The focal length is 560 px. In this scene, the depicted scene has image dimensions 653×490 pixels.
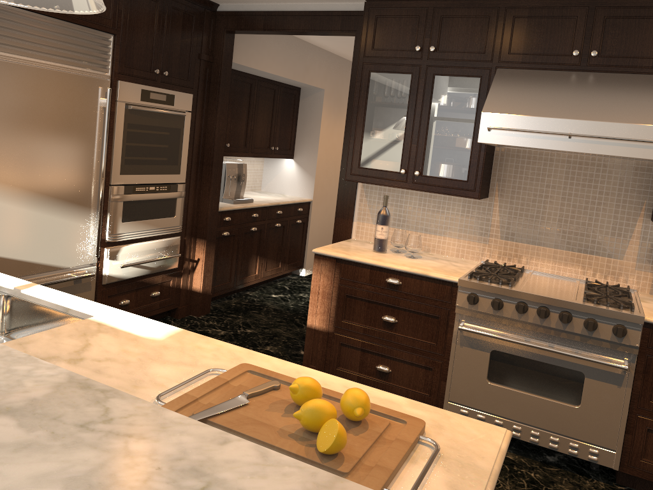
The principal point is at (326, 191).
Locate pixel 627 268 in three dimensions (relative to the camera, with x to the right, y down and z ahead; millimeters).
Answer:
(1788, 458, 3340)

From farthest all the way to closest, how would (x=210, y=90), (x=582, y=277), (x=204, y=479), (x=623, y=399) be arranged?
(x=210, y=90) → (x=582, y=277) → (x=623, y=399) → (x=204, y=479)

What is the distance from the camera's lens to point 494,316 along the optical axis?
3054 millimetres

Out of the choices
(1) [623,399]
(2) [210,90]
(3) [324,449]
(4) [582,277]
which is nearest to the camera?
(3) [324,449]

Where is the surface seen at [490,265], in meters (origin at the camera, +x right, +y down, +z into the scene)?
(1.01, 0.46, 3.49)

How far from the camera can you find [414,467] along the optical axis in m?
1.22

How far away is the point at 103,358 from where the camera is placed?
1.60m

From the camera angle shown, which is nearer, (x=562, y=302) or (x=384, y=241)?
(x=562, y=302)

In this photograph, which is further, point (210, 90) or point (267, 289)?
point (267, 289)

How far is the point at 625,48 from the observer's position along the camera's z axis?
3.05 meters

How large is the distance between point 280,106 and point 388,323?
3.39 metres

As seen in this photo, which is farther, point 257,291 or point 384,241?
point 257,291

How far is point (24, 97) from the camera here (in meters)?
3.18

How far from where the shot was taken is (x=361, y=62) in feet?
12.2

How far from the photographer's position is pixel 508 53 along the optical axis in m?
3.31

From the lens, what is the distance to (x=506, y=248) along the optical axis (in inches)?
143

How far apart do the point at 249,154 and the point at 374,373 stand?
2949mm

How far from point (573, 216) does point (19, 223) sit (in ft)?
10.8

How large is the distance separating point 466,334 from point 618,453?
918 mm

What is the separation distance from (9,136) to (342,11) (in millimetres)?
2326

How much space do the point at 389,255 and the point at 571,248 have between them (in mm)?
1112

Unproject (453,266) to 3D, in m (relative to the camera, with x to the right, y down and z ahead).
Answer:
(0.79, 0.46, 3.47)

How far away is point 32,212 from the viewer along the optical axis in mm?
3320
